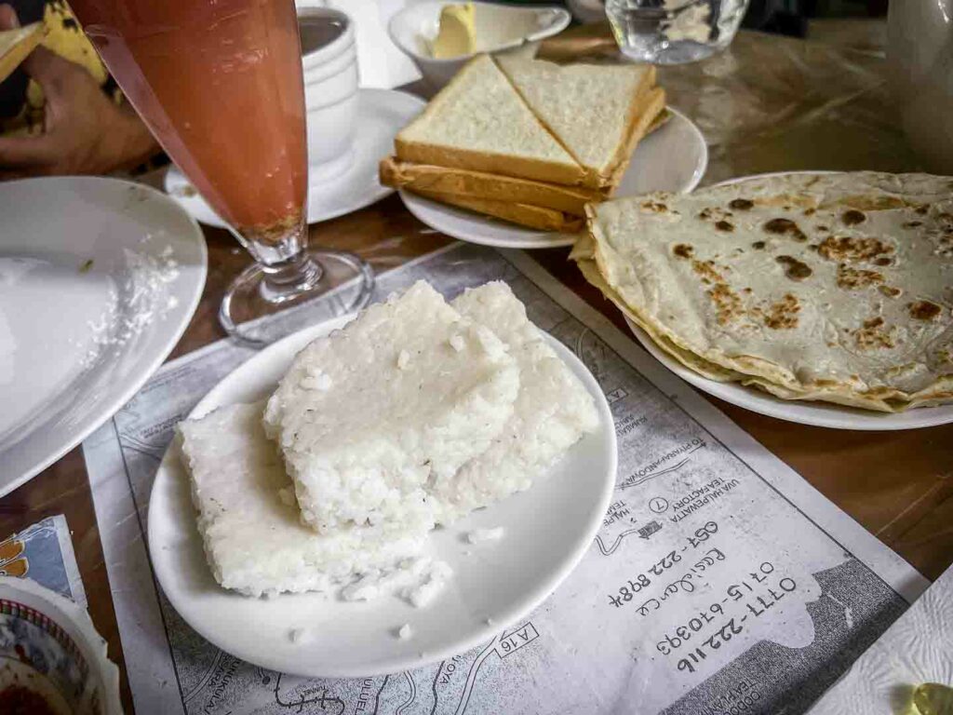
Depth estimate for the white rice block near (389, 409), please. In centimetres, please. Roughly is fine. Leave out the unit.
32
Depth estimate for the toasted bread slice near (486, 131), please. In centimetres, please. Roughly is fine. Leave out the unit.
48
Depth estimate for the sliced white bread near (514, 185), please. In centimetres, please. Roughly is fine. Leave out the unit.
45
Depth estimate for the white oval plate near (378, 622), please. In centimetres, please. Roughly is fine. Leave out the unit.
30
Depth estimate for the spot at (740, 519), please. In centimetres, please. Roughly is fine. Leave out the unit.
33
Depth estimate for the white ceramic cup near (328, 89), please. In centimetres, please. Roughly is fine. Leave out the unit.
48
